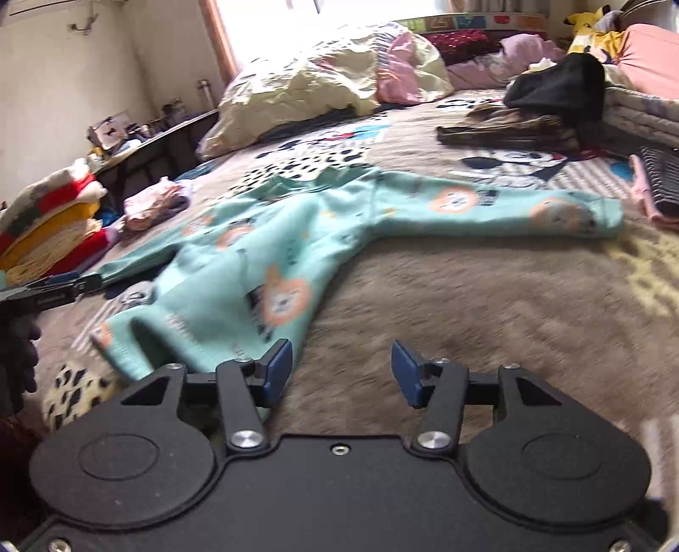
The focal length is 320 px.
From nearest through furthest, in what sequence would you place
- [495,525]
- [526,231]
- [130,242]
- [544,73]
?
1. [495,525]
2. [526,231]
3. [544,73]
4. [130,242]

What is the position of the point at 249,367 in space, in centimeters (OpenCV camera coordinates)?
(-3.0, 3.0, 9.7)

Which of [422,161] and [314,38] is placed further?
[314,38]

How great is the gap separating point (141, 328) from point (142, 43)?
2636 millimetres

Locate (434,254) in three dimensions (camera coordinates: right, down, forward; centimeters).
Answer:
(8.0, -1.8, 26.5)

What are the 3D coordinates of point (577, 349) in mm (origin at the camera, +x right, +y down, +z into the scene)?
(143, 45, 149)

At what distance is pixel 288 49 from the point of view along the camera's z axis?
3.766ft

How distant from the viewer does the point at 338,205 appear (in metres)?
0.372

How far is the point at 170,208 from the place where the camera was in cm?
61.8

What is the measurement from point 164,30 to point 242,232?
2.304 meters

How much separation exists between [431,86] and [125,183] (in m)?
1.507

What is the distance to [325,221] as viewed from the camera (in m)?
0.358

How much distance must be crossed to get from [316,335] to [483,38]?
1.514 meters

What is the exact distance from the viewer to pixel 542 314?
179 mm

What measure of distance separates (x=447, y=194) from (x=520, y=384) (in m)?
0.293

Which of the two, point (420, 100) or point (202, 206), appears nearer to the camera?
point (202, 206)

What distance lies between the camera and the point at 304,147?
75.1cm

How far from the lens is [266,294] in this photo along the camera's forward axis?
0.794ft

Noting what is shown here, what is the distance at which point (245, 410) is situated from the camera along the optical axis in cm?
6.7

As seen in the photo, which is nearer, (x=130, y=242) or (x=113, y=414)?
(x=113, y=414)

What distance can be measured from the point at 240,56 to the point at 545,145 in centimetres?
198.4

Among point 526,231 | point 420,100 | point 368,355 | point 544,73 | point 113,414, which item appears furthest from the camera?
point 420,100

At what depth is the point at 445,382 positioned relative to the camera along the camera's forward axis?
0.080 meters
